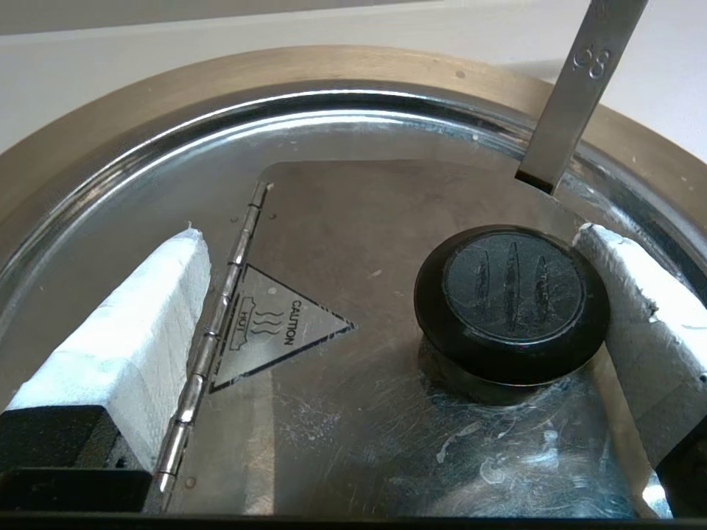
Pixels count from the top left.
What's the depth of the stainless lid @ (350,398) in this frame? A rough figure will do.

13 cm

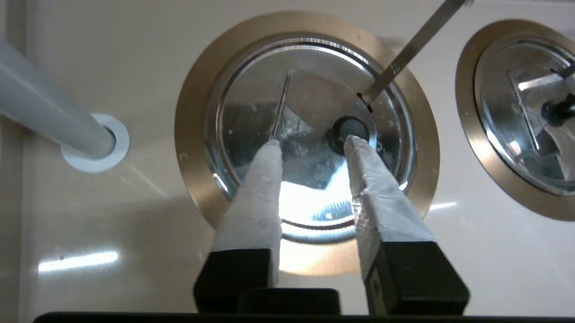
What's the depth of the stainless lid @ (314,129) in this frame? A rough figure will do.

34 cm

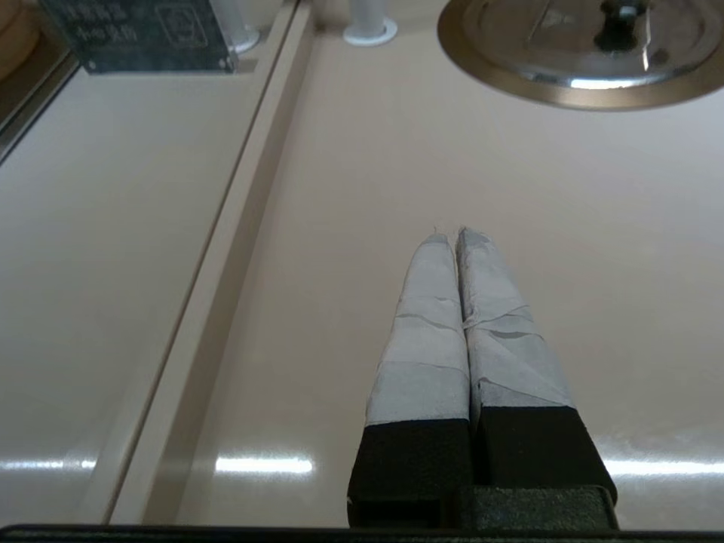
What's the depth of the spot at pixel (15,98) in this frame? A rough figure will do.

50 cm

